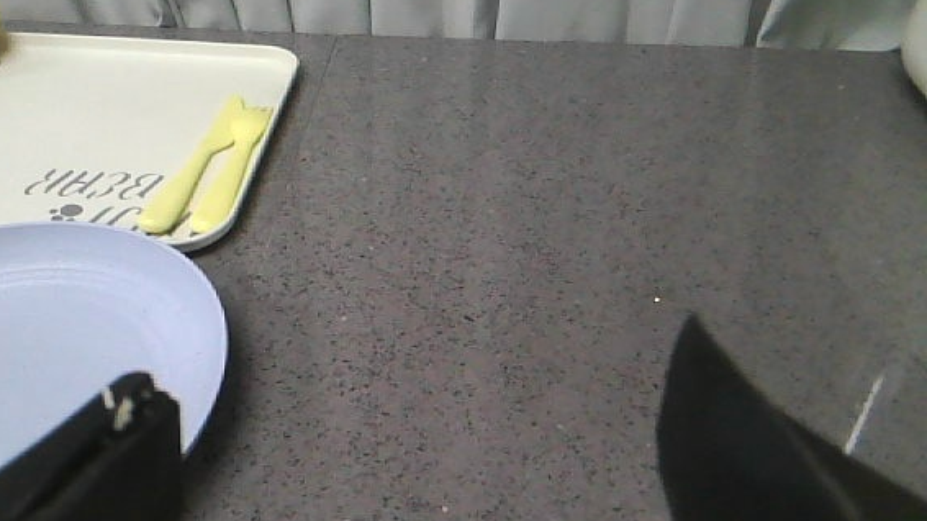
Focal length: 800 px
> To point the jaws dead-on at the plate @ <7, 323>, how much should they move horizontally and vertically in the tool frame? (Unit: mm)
210 mm to the left, 138 mm down.
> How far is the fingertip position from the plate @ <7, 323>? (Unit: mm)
Approximately 375 mm.
